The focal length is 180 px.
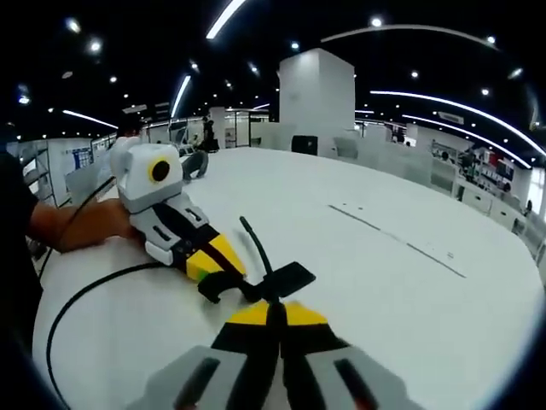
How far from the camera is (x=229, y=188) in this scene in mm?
454

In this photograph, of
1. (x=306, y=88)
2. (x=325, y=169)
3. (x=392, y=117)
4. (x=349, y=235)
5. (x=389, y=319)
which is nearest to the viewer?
(x=389, y=319)

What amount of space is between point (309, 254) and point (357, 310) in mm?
92

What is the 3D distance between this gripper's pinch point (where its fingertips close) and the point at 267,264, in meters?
0.063

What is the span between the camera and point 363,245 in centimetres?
22.5

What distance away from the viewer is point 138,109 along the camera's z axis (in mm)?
3645

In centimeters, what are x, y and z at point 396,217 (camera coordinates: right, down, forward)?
(24.7, 0.1, 30.6)

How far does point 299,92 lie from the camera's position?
7.996 ft

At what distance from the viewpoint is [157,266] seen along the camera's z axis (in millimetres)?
178

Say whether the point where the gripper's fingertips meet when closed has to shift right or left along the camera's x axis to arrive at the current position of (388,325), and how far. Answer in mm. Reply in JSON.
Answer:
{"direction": "right", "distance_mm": 87}

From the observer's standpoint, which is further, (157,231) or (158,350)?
(157,231)

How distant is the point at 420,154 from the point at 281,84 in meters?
2.985

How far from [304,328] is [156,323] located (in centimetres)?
13.1

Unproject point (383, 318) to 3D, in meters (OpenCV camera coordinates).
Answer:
(0.097, 0.091, 0.120)

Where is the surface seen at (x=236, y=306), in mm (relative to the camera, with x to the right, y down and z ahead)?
(-34, 79, 142)

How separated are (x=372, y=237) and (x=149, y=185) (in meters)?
0.297

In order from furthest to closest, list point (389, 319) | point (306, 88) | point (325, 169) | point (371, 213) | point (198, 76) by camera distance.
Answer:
1. point (198, 76)
2. point (306, 88)
3. point (325, 169)
4. point (371, 213)
5. point (389, 319)

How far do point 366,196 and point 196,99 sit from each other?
617.0 centimetres

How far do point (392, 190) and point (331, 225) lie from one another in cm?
38.1

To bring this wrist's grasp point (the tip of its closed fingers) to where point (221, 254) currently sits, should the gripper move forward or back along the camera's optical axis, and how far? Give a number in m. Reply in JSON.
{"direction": "forward", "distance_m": 0.035}

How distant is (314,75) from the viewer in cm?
208.2

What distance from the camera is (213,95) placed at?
173.74 inches

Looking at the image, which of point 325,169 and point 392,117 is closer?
point 325,169

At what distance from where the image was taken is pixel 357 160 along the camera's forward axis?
82.76 inches

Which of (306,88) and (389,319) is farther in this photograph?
(306,88)

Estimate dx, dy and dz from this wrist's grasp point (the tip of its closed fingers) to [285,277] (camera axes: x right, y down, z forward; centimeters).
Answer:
(-0.1, 0.6, 4.7)

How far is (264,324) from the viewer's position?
0.244 feet
